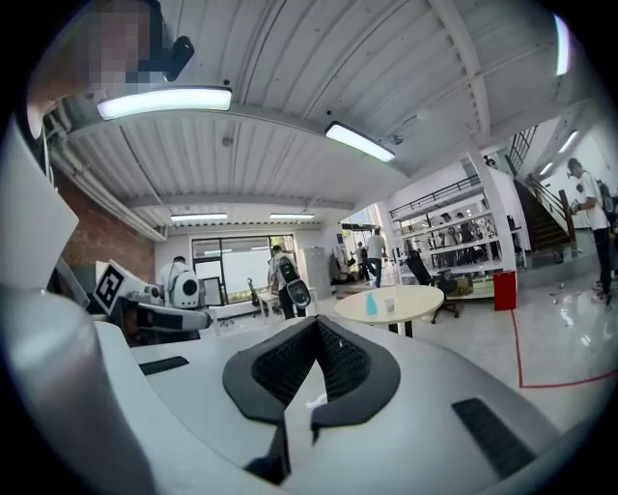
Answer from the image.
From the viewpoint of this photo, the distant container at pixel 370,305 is 0.98 m away.
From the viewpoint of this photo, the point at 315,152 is 2.02 m away.
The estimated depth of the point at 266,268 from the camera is 4.79 m.
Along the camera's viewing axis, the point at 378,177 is 2.96 m out.
